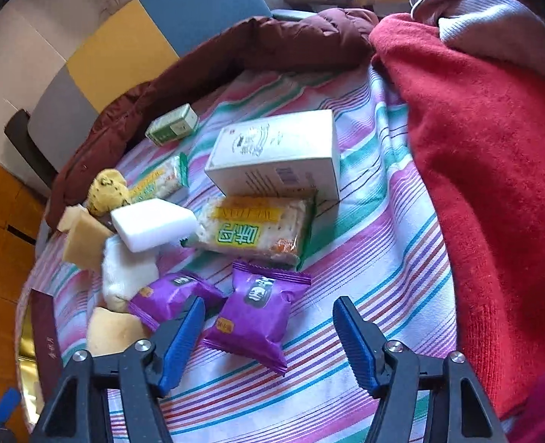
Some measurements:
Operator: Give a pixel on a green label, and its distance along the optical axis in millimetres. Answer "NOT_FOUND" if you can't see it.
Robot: x=253, y=230, 169 millimetres
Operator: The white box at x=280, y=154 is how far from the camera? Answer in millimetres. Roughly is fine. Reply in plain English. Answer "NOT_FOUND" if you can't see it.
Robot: About 153 millimetres from the camera.
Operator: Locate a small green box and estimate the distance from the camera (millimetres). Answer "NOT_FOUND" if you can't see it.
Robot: x=172, y=125, 271 millimetres
